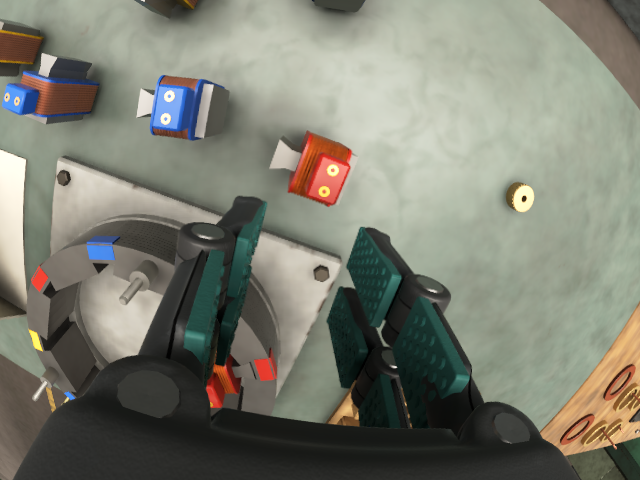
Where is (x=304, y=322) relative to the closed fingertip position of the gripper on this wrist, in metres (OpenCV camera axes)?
(-0.006, 0.055, 0.156)

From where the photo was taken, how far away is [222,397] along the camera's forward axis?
21.1 cm

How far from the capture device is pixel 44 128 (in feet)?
0.70

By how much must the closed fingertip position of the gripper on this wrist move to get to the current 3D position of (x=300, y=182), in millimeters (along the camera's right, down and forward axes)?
(-3, -50, 55)

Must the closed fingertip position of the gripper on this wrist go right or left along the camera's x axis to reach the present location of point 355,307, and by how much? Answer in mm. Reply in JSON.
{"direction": "right", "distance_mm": 23}

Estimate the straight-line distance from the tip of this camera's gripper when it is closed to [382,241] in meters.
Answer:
0.04

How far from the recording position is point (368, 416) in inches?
3.60

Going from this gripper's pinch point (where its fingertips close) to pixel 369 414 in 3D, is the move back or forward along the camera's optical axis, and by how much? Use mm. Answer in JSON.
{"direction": "back", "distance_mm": 36}

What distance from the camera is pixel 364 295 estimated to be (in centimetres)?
11.6

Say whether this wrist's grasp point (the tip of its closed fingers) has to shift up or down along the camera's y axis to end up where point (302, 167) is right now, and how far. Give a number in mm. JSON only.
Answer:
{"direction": "up", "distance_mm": 58}

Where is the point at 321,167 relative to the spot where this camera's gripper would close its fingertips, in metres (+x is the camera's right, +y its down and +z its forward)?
(0.009, -0.055, 0.036)

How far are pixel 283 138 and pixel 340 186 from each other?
6.3cm

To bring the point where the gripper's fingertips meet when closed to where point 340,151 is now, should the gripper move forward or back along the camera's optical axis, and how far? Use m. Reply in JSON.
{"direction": "forward", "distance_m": 0.052}

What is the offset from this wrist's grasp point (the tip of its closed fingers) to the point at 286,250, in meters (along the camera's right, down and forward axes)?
(-0.019, -0.010, 0.130)

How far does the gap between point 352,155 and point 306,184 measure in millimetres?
34

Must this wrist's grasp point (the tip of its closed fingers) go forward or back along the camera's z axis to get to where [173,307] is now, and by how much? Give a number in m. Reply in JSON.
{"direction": "back", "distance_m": 0.071}

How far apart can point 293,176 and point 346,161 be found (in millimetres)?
33

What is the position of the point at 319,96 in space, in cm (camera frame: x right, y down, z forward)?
(0.0, -10.7, 22.9)

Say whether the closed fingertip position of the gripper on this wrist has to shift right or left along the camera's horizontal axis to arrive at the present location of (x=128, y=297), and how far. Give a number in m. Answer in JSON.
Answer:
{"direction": "left", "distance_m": 0.098}

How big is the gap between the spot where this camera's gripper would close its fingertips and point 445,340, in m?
0.07
